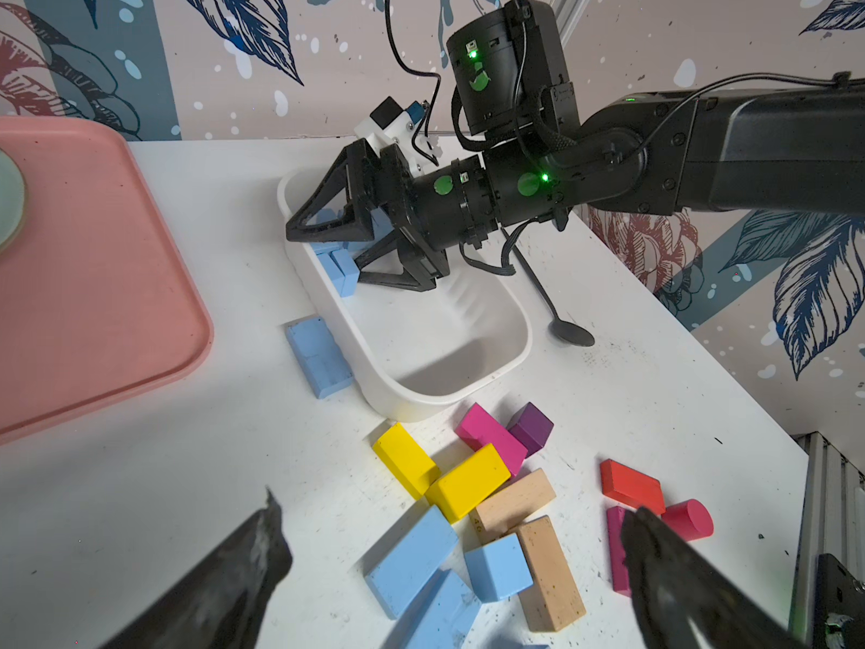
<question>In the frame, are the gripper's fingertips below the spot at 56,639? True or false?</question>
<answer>false</answer>
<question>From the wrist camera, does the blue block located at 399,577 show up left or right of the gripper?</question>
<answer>left</answer>
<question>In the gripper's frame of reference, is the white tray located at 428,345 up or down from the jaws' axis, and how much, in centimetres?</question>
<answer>9.6 cm down</answer>
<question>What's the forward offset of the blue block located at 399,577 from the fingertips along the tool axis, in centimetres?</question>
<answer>around 7.2 cm</answer>
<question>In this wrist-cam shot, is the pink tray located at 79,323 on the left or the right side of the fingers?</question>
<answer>left</answer>
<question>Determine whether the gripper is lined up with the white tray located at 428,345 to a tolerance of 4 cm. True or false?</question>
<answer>false</answer>
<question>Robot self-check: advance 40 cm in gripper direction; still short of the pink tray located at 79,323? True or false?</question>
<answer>false</answer>
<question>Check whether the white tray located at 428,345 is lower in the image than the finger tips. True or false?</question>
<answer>false</answer>
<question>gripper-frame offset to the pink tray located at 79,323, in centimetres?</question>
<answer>25.1 cm left; 2.7 cm down; 15.6 cm forward</answer>
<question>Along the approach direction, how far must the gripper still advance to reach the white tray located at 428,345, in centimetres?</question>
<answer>around 24.4 cm</answer>
